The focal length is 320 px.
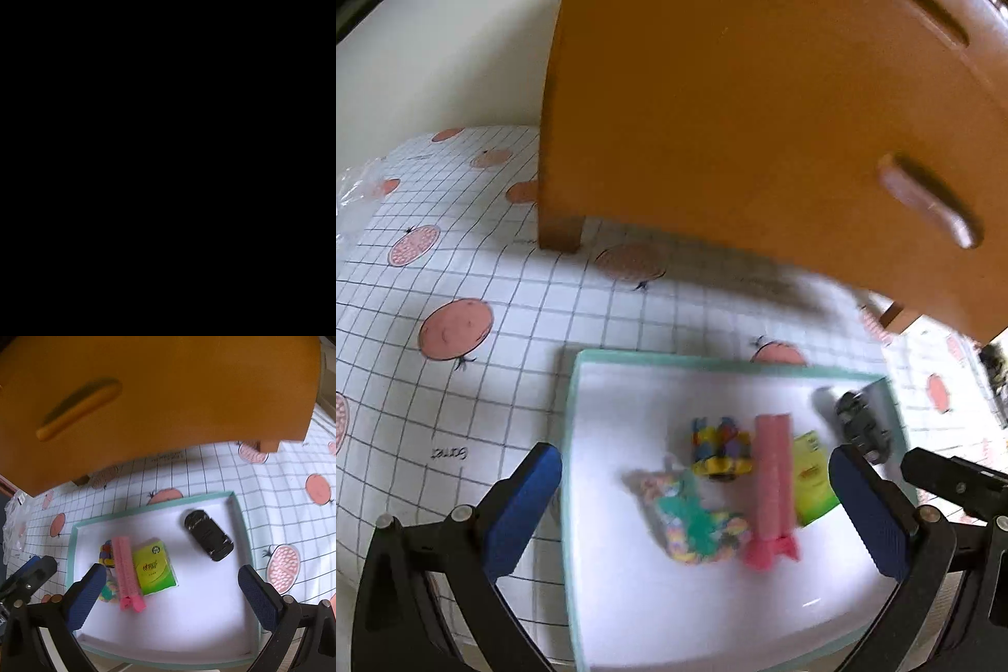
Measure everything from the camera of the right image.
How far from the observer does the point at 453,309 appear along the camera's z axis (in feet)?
0.698

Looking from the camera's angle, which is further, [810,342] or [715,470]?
[810,342]

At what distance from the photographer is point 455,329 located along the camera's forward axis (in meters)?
0.204

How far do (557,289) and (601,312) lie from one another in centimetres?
4.3

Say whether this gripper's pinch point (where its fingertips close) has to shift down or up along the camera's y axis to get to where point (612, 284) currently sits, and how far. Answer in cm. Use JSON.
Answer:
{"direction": "up", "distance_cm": 8.5}

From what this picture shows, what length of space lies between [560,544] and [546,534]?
0.034ft

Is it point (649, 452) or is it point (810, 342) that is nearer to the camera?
point (649, 452)

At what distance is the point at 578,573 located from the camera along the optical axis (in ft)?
0.466

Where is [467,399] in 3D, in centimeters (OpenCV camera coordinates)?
(-13.9, 4.1, 17.9)

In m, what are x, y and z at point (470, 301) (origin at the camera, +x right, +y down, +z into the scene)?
(-0.166, -0.030, 0.222)

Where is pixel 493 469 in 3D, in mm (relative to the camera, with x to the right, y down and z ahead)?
(-112, 80, 161)

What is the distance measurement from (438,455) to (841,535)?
0.308m

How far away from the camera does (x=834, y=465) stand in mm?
97

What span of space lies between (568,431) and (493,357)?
8.0cm

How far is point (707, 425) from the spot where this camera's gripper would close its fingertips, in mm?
96

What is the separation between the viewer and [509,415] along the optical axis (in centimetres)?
18.2

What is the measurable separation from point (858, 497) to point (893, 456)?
0.239m

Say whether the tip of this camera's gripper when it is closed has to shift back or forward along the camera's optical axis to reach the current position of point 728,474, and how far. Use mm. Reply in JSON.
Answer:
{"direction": "forward", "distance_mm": 63}

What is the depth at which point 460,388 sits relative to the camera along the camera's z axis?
18.1 centimetres

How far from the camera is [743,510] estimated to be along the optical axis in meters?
0.189

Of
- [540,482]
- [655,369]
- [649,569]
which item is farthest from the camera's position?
[655,369]

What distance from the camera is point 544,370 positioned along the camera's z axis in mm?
209

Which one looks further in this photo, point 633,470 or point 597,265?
point 597,265

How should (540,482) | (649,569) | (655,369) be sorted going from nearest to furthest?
(540,482)
(649,569)
(655,369)

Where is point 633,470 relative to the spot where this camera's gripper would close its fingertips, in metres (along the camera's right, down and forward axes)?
(-0.035, 0.045, 0.061)

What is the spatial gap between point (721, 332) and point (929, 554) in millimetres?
246

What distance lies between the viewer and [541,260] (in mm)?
263
